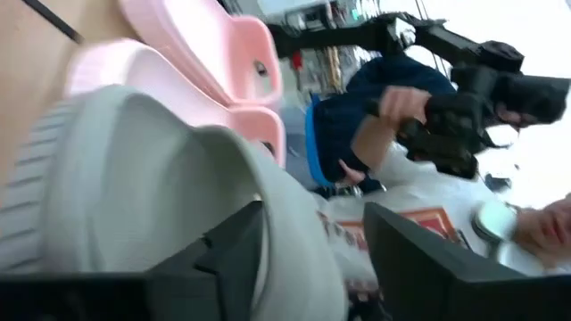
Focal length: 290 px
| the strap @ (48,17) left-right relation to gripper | Left |
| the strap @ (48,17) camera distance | 274 mm |
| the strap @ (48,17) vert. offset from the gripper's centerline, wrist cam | 93 mm up |
